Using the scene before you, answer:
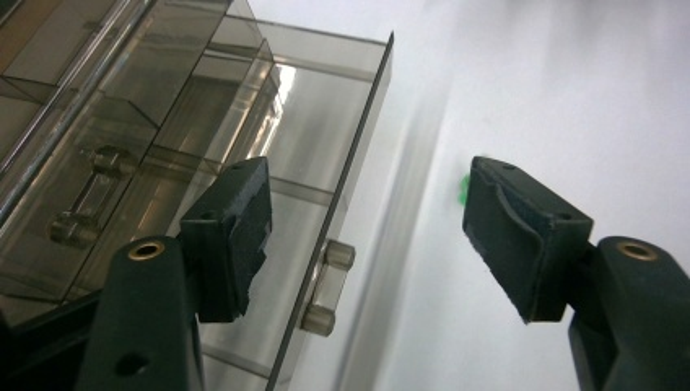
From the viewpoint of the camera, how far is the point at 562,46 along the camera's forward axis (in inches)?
8.48

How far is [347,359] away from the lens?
0.17 meters

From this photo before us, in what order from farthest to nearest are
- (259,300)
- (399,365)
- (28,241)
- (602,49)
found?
(602,49) > (259,300) > (399,365) > (28,241)

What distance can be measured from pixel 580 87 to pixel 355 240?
0.16m

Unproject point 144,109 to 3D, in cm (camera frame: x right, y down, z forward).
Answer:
(-7.7, -3.3, 13.4)

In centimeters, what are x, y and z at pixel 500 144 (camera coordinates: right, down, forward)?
(8.6, -2.9, 19.6)

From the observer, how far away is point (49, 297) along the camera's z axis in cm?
11.4

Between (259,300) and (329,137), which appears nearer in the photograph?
(259,300)

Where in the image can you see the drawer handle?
(327,287)

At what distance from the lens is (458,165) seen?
0.640 ft

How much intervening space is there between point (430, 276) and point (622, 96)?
0.15 meters

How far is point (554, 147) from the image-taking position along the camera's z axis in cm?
19.1

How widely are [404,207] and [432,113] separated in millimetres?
62

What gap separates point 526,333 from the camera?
0.16m

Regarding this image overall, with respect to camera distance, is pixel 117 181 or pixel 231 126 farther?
pixel 231 126

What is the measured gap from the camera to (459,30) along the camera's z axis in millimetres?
232

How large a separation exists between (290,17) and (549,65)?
0.18 meters

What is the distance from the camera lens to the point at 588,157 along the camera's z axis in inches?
7.32
